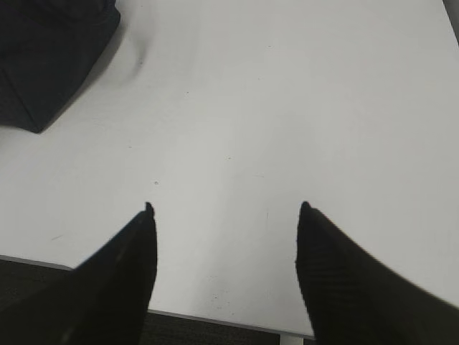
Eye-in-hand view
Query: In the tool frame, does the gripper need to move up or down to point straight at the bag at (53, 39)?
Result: Go up.
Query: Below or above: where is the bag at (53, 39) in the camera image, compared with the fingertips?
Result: In the camera image, the bag at (53, 39) is above the fingertips.
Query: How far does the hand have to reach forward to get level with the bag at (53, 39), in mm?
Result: That'd be 309 mm.
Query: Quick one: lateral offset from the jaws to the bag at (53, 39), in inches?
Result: 7.2 in left, roughly.
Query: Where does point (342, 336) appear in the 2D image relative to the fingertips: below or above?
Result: Point (342, 336) appears below the fingertips in the 2D image.
